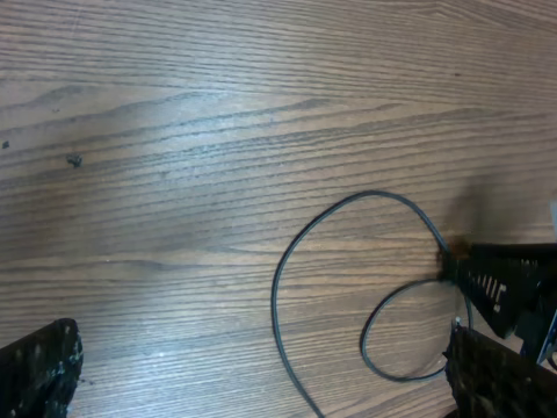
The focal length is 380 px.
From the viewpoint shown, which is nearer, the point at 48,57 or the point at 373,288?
the point at 48,57

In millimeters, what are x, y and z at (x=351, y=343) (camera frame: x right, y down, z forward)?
(69, 127, 359)

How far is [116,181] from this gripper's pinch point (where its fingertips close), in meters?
0.216

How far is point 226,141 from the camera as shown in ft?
0.964

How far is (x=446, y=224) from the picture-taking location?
0.378 metres

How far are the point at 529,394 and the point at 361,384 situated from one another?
0.334m

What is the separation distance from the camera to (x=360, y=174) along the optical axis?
338 millimetres

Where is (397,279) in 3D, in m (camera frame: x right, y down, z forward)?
(0.115, 0.068, 0.367)

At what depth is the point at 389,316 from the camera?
0.370 metres

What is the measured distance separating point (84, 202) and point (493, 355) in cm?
26.3

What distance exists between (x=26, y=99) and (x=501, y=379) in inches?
11.48

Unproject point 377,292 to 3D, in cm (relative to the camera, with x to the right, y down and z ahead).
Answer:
(9.5, 7.9, 36.1)

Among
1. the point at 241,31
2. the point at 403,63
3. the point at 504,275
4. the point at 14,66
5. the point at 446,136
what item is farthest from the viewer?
the point at 446,136

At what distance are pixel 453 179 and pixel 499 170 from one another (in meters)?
0.061

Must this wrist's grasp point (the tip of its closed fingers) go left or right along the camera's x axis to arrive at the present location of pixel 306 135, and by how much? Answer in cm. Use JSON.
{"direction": "right", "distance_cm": 2.7}

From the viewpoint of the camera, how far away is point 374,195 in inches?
13.60

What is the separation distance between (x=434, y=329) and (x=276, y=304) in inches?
7.12

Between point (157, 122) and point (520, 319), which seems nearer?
point (157, 122)

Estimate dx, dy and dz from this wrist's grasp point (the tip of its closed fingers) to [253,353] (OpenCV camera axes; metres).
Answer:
(-0.019, 0.091, 0.231)

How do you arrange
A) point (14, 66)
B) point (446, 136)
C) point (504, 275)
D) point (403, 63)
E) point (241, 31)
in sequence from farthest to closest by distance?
point (446, 136) > point (403, 63) > point (504, 275) > point (241, 31) > point (14, 66)

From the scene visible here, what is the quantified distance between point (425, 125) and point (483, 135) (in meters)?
0.072

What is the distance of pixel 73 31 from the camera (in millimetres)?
249

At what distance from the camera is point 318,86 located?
0.313m

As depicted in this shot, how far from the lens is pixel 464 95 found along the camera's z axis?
0.365 meters

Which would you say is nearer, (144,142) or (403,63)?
(144,142)

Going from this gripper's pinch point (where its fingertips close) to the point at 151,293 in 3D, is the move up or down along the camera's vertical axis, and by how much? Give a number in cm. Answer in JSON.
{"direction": "down", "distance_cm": 3.1}

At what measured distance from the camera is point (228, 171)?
0.297m
